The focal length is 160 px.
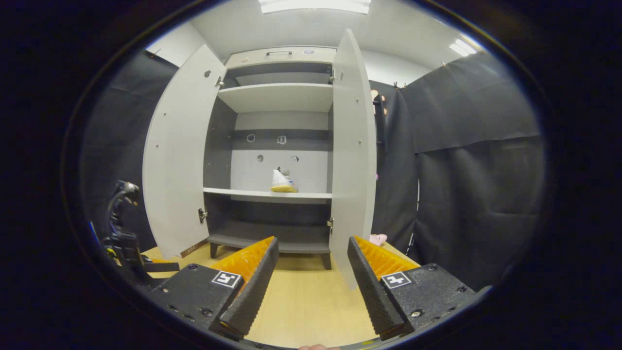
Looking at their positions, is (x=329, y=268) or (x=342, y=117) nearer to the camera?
(x=342, y=117)

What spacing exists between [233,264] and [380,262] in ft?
0.364

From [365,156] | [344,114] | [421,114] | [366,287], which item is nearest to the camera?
[366,287]

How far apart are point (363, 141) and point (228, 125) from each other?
67.1 cm

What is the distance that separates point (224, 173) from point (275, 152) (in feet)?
0.905

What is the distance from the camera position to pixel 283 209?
0.723 metres

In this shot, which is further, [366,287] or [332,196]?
[332,196]

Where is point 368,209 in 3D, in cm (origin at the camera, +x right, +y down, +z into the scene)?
(8.7, 5.4, 22.5)

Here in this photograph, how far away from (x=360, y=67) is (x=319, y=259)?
0.727m

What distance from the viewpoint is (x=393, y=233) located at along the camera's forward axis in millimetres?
998

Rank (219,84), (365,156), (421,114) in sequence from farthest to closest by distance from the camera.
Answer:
(421,114) → (219,84) → (365,156)

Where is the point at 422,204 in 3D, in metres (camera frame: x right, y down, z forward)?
(0.820, 0.221, 0.930)

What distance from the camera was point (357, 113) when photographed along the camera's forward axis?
10.19 inches

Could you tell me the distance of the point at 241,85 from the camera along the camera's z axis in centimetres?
62.9

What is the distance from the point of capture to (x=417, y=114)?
0.876 m

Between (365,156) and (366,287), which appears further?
(365,156)

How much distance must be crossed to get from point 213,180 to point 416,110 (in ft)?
4.531

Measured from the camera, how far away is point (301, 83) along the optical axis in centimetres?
48.3

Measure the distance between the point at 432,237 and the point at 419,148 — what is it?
0.744 m

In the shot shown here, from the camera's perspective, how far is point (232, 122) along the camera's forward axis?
0.681m

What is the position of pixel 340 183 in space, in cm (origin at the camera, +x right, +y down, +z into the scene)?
(7.3, 1.5, 39.0)

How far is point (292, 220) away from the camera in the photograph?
2.386ft

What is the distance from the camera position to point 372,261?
98 mm
